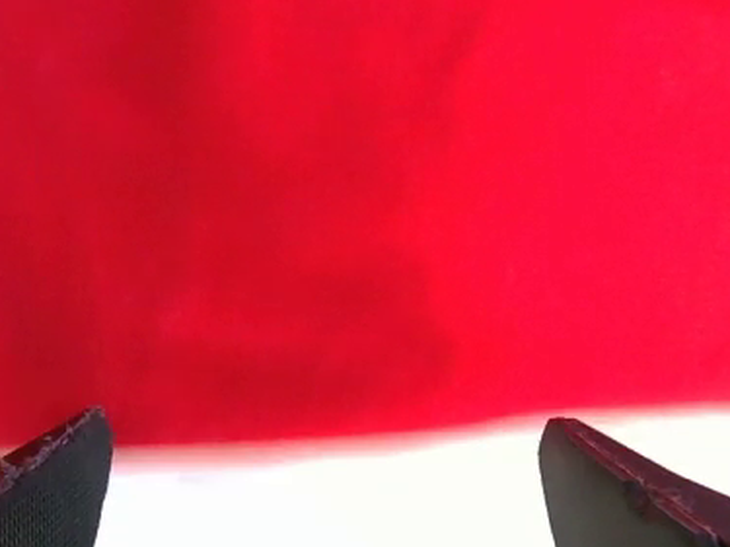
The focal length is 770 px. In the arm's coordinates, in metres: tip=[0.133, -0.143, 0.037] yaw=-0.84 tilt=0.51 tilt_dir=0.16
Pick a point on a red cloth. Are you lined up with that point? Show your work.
Red cloth: pixel (219, 154)
Going straight down, the gripper lands at: (296, 373)
Offset right in the image ~ -0.015 m
Offset up in the image ~ 0.051 m
Image right, in the arm's axes = (cos(yaw), sin(yaw)) = (cos(-0.84), sin(-0.84)) = (0.667, -0.745)
Image up, in the arm's axes = (-sin(yaw), cos(yaw)) = (0.745, 0.667)
Move = offset right * image right + offset up * image up = -0.015 * (0.667, -0.745) + 0.051 * (0.745, 0.667) = (0.028, 0.045) m
New position = tip + move = (0.133, -0.143) + (0.028, 0.045) = (0.161, -0.098) m
Distance to move = sqrt(0.028**2 + 0.045**2) = 0.053 m
Lined up (within 0.02 m)? 0.053 >= 0.02, so no
